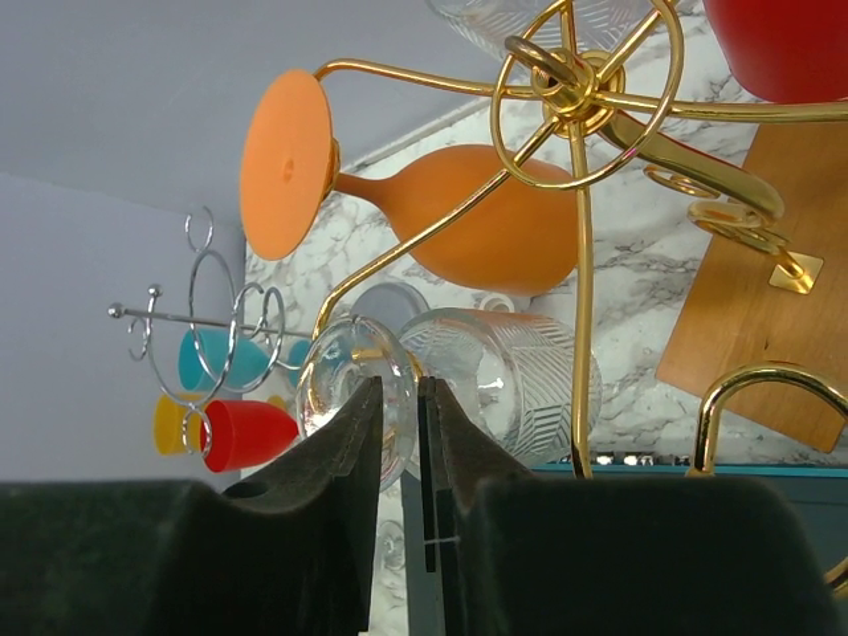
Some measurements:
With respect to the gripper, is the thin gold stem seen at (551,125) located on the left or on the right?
Right
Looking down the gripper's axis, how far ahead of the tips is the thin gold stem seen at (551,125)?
About 0.057 m
